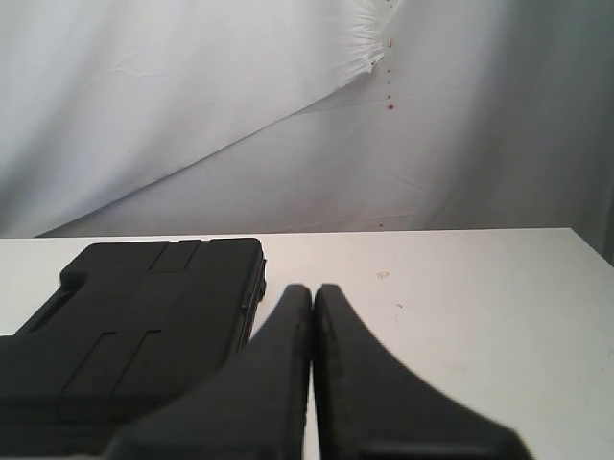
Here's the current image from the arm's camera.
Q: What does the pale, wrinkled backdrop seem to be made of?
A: Fabric or plastic sheeting
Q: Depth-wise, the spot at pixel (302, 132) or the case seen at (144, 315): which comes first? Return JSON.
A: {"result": "case seen at (144, 315)"}
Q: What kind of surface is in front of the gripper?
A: A plain white tabletop
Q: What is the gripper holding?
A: Nothing that can be seen
